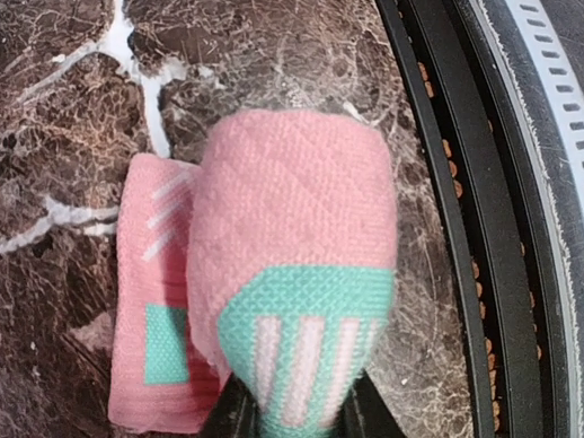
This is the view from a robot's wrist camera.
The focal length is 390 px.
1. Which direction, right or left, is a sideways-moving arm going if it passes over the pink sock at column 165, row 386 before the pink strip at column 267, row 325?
Right
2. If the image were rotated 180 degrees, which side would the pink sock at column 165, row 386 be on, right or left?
Right
